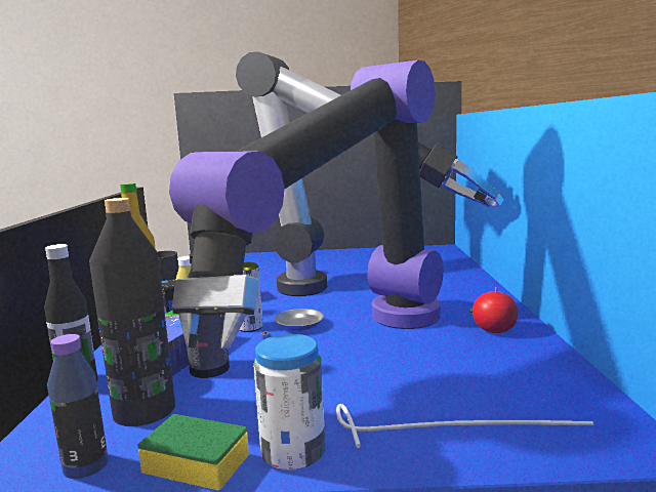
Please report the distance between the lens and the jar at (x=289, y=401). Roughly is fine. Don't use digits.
five hundred eighty-three millimetres
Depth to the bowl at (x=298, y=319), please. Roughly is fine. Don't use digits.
one thousand eighty-three millimetres
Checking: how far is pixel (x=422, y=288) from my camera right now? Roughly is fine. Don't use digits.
one thousand two millimetres
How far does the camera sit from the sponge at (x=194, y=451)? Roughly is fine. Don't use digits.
five hundred eighty-seven millimetres
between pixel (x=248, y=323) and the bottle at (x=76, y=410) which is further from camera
pixel (x=248, y=323)
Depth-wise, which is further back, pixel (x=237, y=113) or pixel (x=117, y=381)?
pixel (x=237, y=113)
